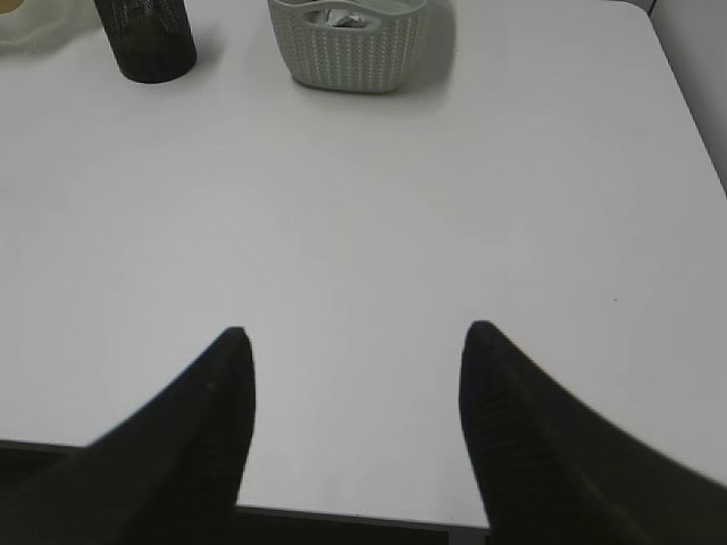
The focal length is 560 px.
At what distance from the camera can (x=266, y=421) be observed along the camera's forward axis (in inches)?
13.06

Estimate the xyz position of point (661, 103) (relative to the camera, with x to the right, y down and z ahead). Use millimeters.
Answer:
(275, -138, 522)

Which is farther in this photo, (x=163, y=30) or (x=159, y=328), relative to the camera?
(x=163, y=30)

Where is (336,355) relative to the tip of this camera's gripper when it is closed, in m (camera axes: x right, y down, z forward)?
(-0.018, 0.042, 0.237)

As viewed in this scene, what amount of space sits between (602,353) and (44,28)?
61.5 cm

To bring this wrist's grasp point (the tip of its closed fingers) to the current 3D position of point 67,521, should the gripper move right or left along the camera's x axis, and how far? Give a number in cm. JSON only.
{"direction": "left", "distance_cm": 3.0}

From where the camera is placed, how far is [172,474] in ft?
0.237

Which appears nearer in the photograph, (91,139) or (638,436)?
(638,436)

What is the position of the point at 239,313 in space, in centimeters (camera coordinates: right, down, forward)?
(-8.6, 4.2, 37.8)

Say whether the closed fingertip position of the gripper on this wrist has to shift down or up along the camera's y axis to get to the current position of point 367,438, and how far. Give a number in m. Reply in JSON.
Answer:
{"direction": "down", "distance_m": 0.083}

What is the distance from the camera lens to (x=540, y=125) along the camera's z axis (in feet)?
1.654

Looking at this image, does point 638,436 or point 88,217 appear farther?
point 88,217

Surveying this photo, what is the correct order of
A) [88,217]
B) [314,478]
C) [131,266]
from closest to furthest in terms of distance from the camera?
[314,478], [131,266], [88,217]

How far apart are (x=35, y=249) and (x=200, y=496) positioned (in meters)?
0.397

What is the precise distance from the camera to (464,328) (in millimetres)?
371

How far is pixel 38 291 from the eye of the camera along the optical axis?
390 mm

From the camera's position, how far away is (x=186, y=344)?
1.193 ft

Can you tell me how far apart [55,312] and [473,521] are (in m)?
0.297

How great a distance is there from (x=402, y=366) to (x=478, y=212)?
14.8 cm

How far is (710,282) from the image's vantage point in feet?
1.300

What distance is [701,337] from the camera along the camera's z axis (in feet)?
1.210

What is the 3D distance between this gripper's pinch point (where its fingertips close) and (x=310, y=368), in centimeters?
23.9

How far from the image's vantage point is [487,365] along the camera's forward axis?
101mm

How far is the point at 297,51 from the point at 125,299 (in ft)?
0.876

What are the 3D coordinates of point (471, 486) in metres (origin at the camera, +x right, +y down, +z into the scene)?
(0.058, 0.129, 0.309)

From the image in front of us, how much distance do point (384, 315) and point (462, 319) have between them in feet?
0.174

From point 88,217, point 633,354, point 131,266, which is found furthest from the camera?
point 88,217
